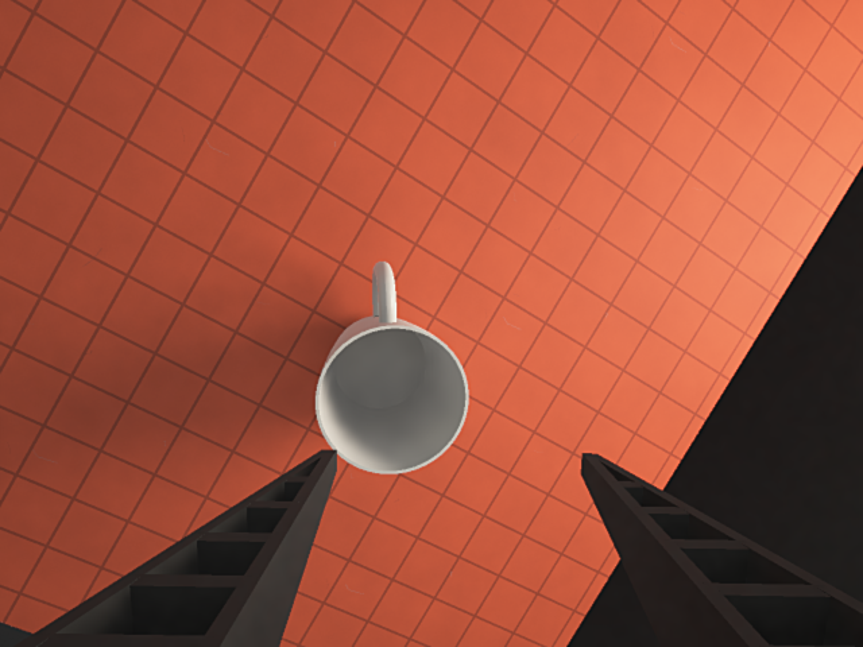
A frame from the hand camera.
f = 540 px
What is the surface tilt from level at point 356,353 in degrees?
0
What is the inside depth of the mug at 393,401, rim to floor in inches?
3.8
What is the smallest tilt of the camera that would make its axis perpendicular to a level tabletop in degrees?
13
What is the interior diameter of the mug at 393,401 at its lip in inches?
3.2
